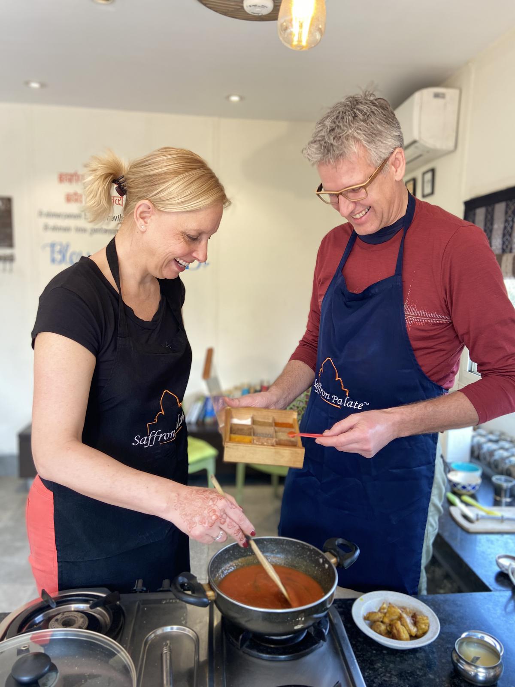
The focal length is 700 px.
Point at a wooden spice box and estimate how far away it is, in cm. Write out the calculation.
Pixel: (262, 437)
Endpoints: (221, 428), (303, 446)
Apparent size = √((303 - 221)² + (446 - 428)²) = 84 px
True size ≈ 18.3 cm
Depth = focal length × true size / apparent size = 700 × 18.3 / 84 = 152.5 cm
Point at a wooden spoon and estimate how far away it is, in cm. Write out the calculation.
Pixel: (258, 551)
Endpoints: (211, 475), (292, 605)
Apparent size = √((292 - 211)² + (605 - 475)²) = 153 px
True size ≈ 28.8 cm
Depth = focal length × true size / apparent size = 700 × 28.8 / 153 = 131.8 cm
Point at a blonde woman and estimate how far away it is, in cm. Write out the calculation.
Pixel: (123, 388)
Endpoints: (102, 584), (154, 151)
Apparent size = √((154 - 102)² + (584 - 151)²) = 436 px
True size ≈ 93.8 cm
Depth = focal length × true size / apparent size = 700 × 93.8 / 436 = 150.6 cm
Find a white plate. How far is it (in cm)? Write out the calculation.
Pixel: (397, 601)
Endpoints: (352, 604), (439, 631)
Apparent size = √((439 - 352)² + (631 - 604)²) = 91 px
True size ≈ 17.9 cm
Depth = focal length × true size / apparent size = 700 × 17.9 / 91 = 137.7 cm
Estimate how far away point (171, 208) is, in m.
1.489
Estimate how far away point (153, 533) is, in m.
1.597
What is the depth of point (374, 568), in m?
1.657
